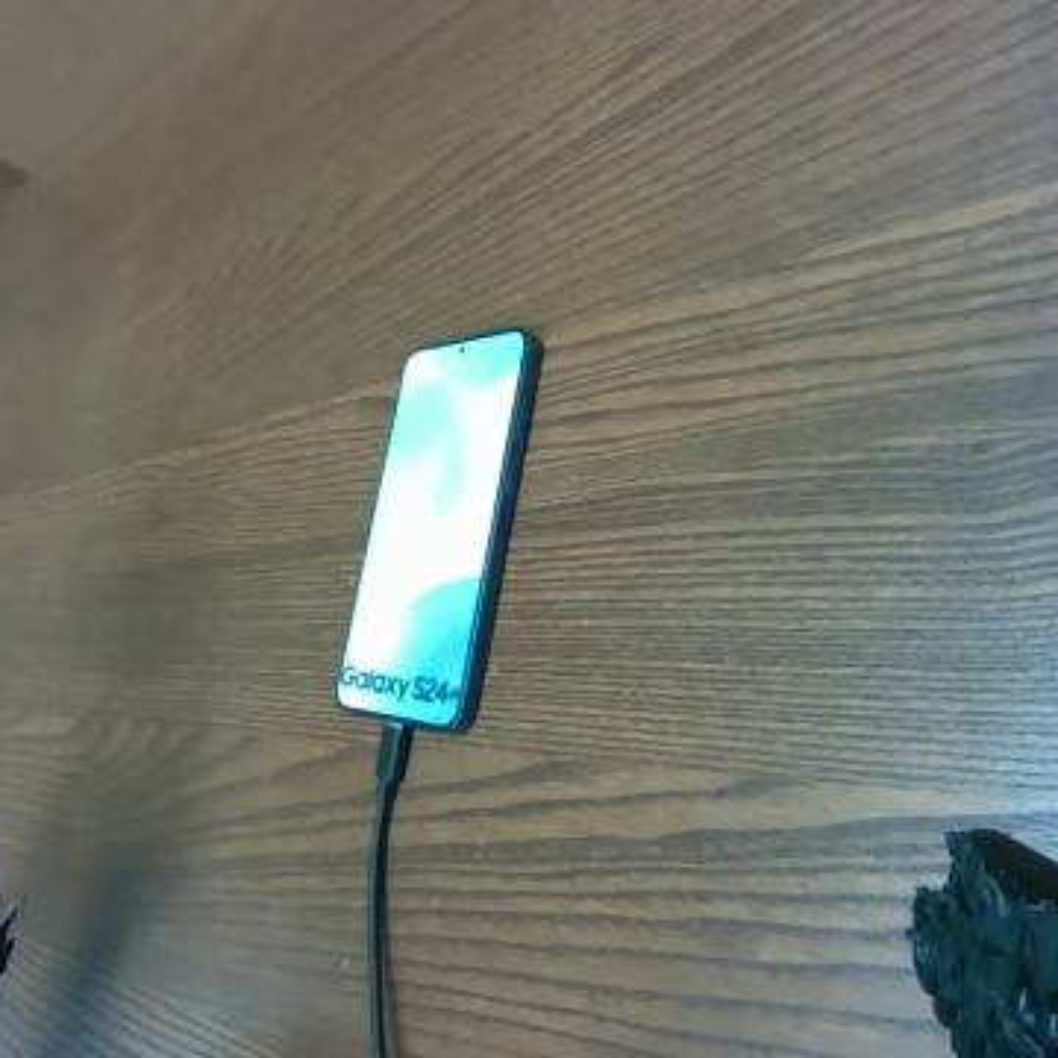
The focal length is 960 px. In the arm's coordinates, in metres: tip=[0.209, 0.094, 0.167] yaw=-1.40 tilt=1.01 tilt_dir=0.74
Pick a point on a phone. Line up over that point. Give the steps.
Phone: pixel (471, 377)
Spot straight below the gripper: (989, 887)
Error right in the image ≈ -0.162 m
Error up in the image ≈ 0.193 m
Image right, in the arm's axes = (cos(yaw), sin(yaw)) = (cos(-1.40), sin(-1.40)) = (0.170, -0.985)
Image up, in the arm's axes = (-sin(yaw), cos(yaw)) = (0.985, 0.170)
Move = error right × image right + error up × image up = -0.162 × (0.170, -0.985) + 0.193 × (0.985, 0.170) = (0.163, 0.192) m
Goal = tip + move = (0.209, 0.094) + (0.163, 0.192) = (0.372, 0.286) m
Distance to move = √(0.163² + 0.192²) = 0.252 m
Lined up before moving (within 0.02 m)? 0.252 ≥ 0.02, so no
